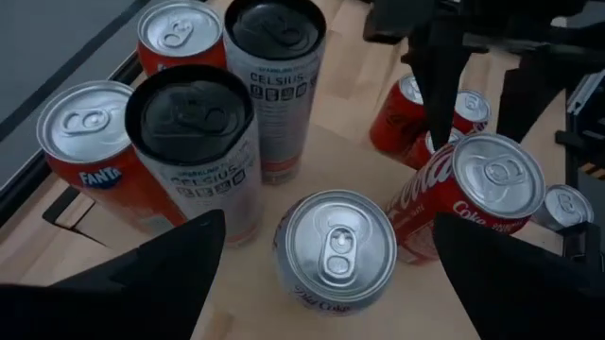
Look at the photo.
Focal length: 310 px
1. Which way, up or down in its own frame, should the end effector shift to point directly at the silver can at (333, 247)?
Down.
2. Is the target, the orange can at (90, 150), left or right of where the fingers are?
Left.
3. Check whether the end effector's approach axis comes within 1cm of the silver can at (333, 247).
No.
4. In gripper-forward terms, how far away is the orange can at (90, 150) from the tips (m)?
0.054m.
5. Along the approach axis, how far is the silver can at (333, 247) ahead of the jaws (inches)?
1.2in.
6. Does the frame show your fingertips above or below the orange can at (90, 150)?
Below.
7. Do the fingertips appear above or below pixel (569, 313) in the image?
Above.
